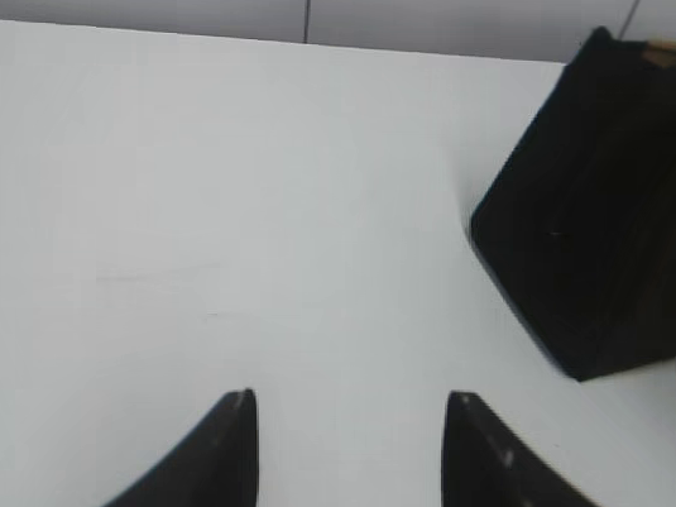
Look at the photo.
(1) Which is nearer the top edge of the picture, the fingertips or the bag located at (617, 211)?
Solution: The bag located at (617, 211)
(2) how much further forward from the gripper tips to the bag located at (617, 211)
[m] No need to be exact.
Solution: 0.25 m
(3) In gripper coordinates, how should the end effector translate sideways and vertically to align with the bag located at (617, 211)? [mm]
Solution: Right by 156 mm / down by 23 mm
